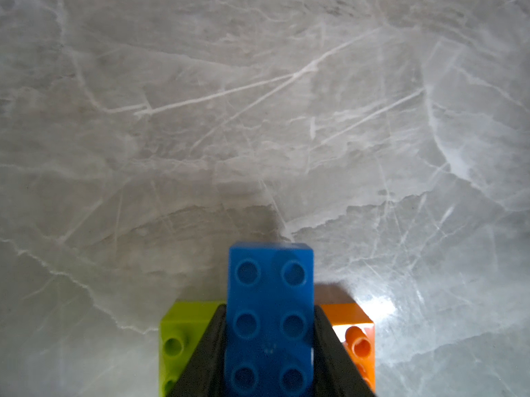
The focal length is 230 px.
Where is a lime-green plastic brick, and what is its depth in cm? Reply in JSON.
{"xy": [186, 321], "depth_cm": 10.3}
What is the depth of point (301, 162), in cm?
12.2
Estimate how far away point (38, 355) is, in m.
0.12
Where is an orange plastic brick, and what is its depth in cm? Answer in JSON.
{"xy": [352, 323], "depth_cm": 10.6}
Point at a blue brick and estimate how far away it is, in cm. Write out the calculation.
Position in the image: (270, 309)
Opposite edges: (226, 319), (312, 320)
Apparent size = sqrt((312 - 226)^2 + (320 - 319)^2) = 86 px
Actual size ≈ 3.0 cm
Distance from the camera = focal length * actual size / apparent size = 230 * 3.0 / 86 = 8.0 cm
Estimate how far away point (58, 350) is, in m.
0.12
